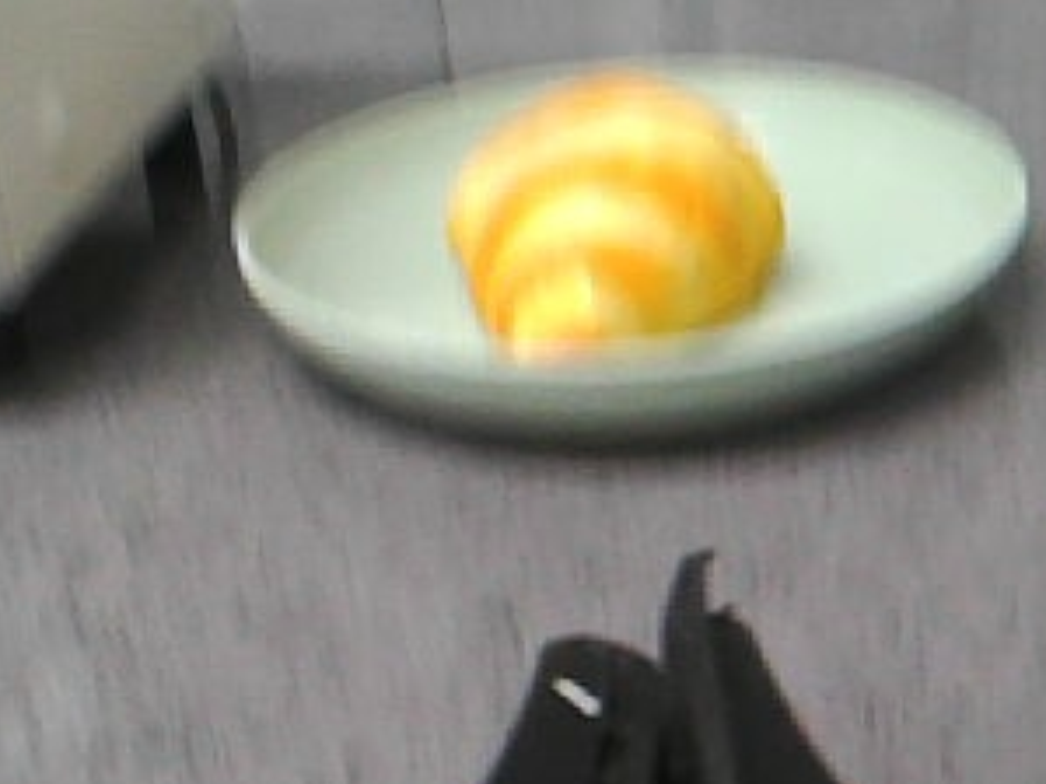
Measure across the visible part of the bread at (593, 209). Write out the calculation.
Physical span ~ 7.9 cm
Edge pixels: (449, 236), (772, 177)
Apparent span = sqrt((772 - 449)**2 + (236 - 177)**2) = 328 px
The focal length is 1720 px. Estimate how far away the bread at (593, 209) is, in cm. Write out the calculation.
Depth = focal length * physical span / apparent span = 1720 * 7.9 / 328 = 41.4 cm
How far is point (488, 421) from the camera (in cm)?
38.7
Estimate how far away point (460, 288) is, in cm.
44.5
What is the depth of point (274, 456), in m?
0.378
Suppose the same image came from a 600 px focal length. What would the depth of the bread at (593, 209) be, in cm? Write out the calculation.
Depth = focal length * physical span / apparent span = 600 * 7.9 / 328 = 14.5 cm
